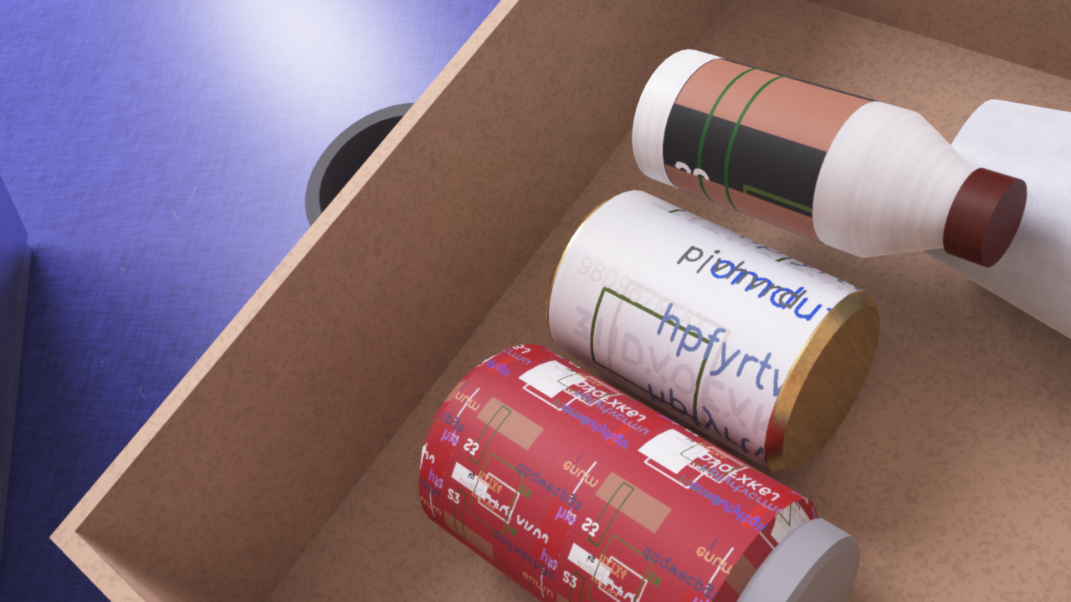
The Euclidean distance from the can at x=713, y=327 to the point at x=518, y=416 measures 7.5 centimetres.
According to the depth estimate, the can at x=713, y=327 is 38.7 centimetres from the camera.
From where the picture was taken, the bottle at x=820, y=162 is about 36.7 centimetres away.
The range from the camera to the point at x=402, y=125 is 42.1 centimetres.
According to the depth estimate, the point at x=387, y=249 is 43.8 centimetres from the camera.
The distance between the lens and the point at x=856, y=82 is 50.7 centimetres.
